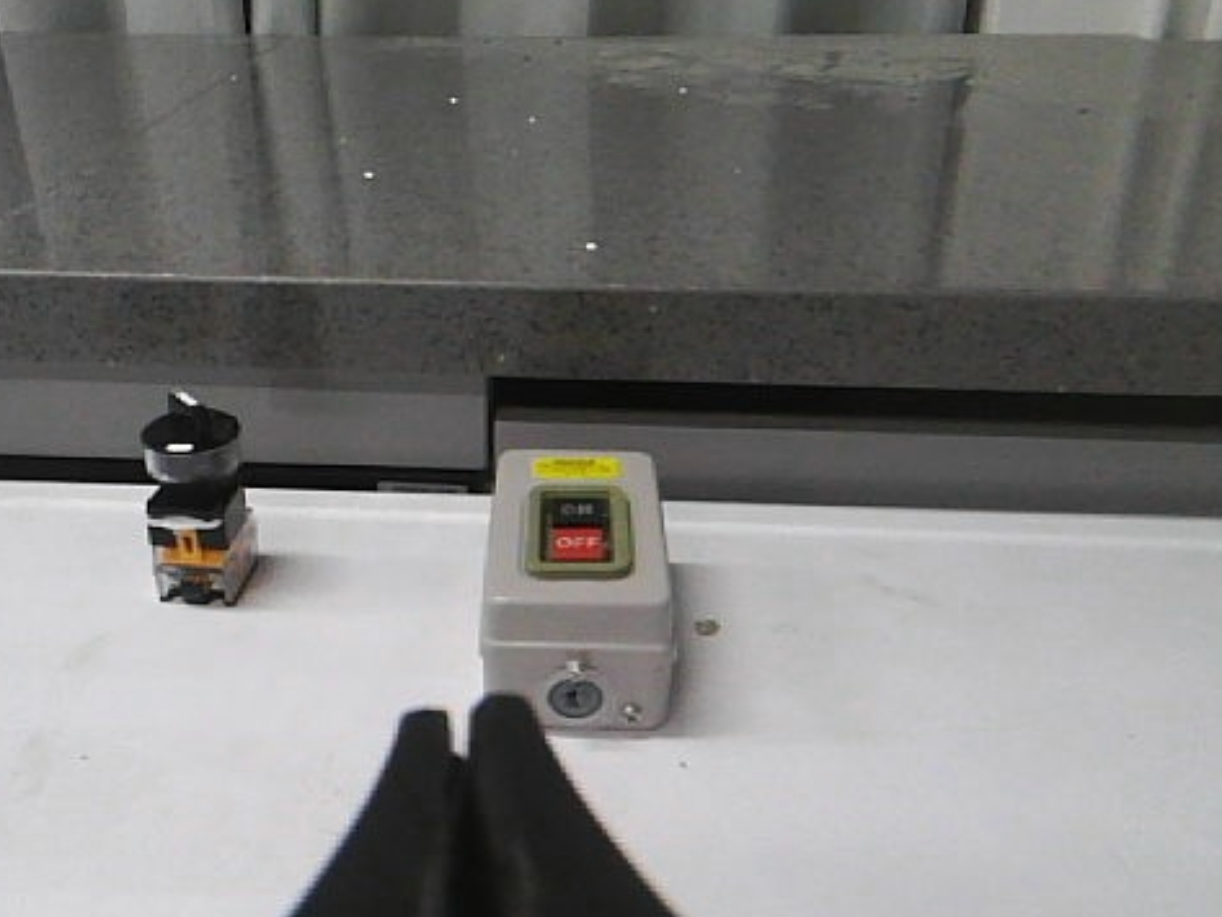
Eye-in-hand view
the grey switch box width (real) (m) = 0.06
